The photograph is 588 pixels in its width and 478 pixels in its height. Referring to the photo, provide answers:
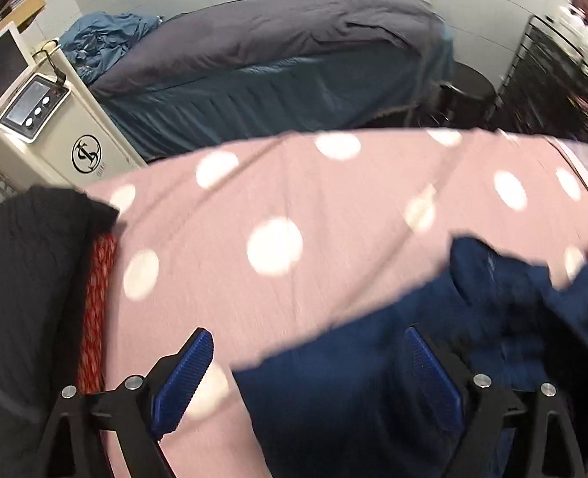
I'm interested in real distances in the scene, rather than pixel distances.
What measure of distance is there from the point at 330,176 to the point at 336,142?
0.244 ft

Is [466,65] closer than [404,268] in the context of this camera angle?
No

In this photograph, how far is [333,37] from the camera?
0.570 metres

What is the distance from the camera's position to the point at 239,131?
1078 millimetres

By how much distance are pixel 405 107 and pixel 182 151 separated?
1102 mm

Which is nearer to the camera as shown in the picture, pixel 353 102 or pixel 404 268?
pixel 404 268

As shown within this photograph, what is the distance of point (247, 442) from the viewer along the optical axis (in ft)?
0.713

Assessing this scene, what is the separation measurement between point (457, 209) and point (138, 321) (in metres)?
0.463

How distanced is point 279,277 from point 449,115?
1.303 meters

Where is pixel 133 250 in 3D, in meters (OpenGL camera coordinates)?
(-0.238, -0.014, -0.337)

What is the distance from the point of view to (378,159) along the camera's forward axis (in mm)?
375

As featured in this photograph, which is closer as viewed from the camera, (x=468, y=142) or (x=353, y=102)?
(x=468, y=142)

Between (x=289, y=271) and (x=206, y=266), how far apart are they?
0.108 meters

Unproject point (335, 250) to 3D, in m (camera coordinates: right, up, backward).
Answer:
(0.049, -0.013, -0.312)

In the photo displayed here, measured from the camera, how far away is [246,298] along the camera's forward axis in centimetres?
29.8

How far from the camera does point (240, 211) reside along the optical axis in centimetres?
35.5

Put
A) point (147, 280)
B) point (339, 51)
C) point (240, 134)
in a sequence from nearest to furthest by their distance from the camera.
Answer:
point (147, 280)
point (339, 51)
point (240, 134)

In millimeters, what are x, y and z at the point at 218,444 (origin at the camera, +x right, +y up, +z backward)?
(-89, -227, -218)

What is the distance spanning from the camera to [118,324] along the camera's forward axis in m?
0.294

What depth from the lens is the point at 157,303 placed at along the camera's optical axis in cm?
30.2

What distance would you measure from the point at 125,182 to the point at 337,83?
682 millimetres

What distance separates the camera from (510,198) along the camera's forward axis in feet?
1.025

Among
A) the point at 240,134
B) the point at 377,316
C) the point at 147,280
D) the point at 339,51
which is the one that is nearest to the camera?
the point at 377,316
